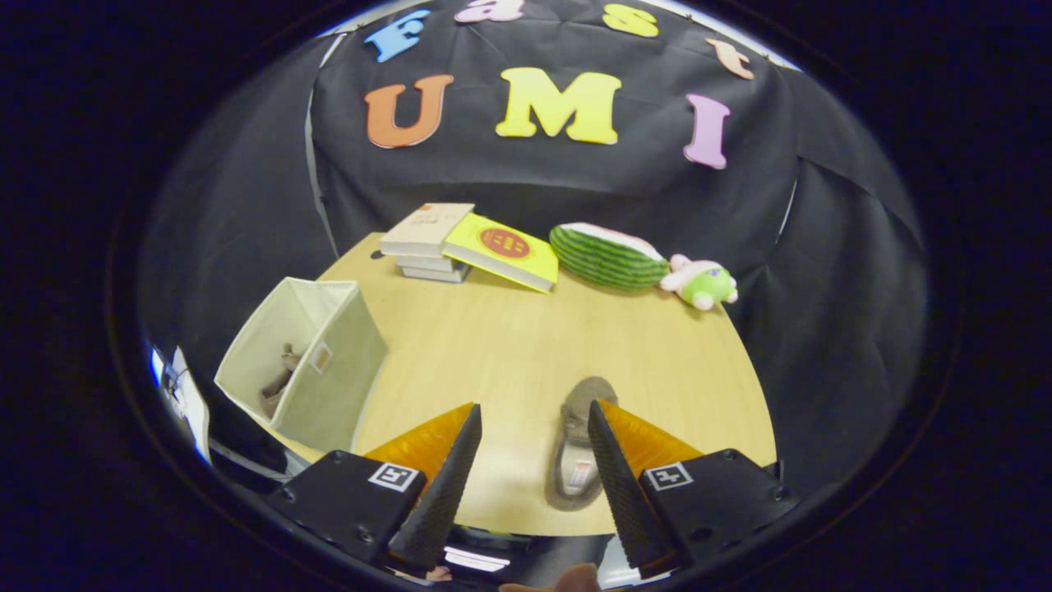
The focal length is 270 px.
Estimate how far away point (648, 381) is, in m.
0.41
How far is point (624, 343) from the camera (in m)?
0.49
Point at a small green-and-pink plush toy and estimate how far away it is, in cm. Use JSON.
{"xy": [699, 280], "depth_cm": 54.0}
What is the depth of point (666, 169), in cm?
62.7
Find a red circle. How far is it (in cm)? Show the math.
Position in the image: (502, 241)
Endpoints: (480, 234), (529, 251)
Apparent size = √((529 − 480)² + (251 − 234)²) = 52 px
Real size ≈ 12.7 cm
Distance = focal length × real size ÷ apparent size = 270 × 12.7 ÷ 52 = 65.9 cm
